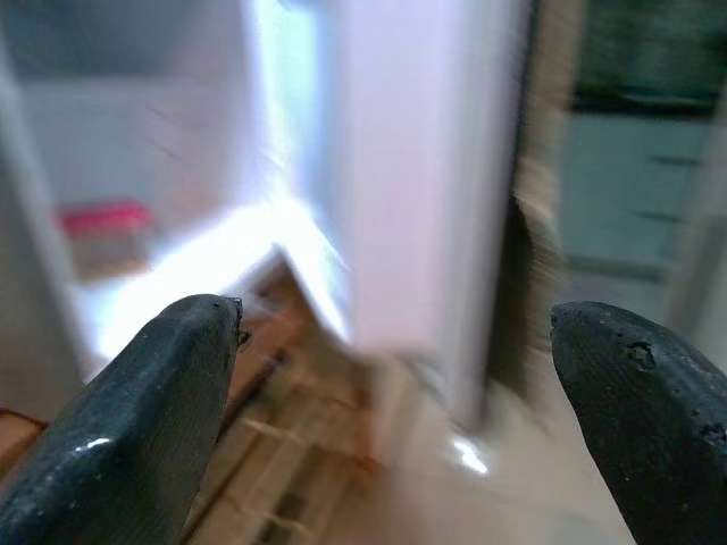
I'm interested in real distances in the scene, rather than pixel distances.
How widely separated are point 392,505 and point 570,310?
3.127 ft

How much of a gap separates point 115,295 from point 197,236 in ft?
0.505

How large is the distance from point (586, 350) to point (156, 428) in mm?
74

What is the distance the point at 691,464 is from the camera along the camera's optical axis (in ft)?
0.208

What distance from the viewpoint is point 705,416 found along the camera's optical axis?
6.2 cm

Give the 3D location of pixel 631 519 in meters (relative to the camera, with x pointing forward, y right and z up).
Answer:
(0.075, 0.043, -0.040)

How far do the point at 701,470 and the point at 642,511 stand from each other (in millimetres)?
15

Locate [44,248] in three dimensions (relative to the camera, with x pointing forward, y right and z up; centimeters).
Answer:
(27.1, -18.6, 1.2)

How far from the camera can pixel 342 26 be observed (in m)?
0.258

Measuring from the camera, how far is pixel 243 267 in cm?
49.3

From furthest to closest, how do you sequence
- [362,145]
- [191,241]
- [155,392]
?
[191,241]
[362,145]
[155,392]

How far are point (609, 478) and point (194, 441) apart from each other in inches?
2.79

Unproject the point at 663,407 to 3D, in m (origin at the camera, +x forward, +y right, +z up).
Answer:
(0.068, 0.044, -0.020)

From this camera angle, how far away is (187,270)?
47.5cm

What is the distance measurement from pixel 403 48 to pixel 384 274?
0.463 feet

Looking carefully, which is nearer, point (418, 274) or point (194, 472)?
point (194, 472)

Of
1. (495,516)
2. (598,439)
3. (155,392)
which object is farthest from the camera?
(495,516)

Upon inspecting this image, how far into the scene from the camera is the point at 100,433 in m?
0.056

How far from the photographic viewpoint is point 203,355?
7.7 cm

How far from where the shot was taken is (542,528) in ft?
2.851

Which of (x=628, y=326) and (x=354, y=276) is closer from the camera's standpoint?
(x=628, y=326)

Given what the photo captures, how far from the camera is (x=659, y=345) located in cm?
7.1

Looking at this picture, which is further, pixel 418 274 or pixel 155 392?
pixel 418 274
